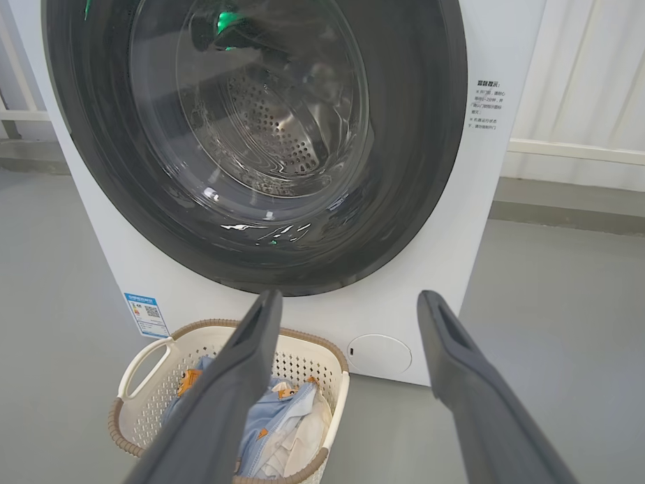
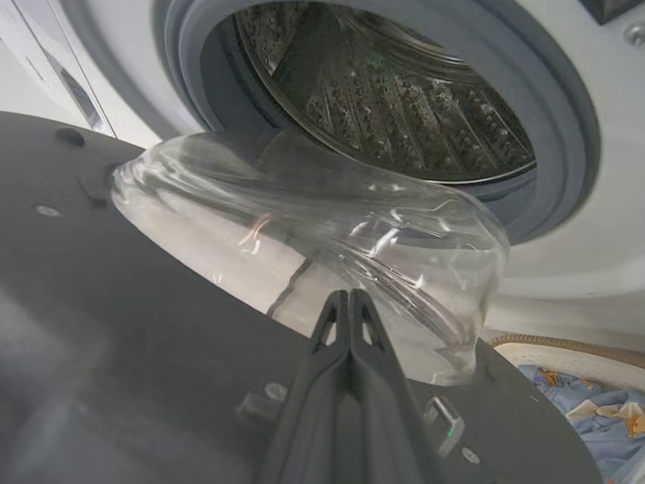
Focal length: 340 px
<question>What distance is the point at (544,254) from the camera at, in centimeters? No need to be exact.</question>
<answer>27 cm</answer>
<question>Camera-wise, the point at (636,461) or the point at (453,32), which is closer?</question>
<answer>the point at (453,32)</answer>
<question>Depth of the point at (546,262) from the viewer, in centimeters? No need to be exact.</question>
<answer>28 cm</answer>
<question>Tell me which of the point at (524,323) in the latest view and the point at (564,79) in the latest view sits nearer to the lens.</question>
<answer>the point at (564,79) in the latest view</answer>
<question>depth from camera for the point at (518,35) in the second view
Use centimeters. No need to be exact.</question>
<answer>11 cm</answer>
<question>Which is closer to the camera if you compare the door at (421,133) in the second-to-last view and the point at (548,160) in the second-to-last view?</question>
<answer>the door at (421,133) in the second-to-last view</answer>
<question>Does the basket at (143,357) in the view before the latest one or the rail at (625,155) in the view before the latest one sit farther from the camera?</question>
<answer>the rail</answer>
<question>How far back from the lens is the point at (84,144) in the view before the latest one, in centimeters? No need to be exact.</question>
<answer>43 cm</answer>
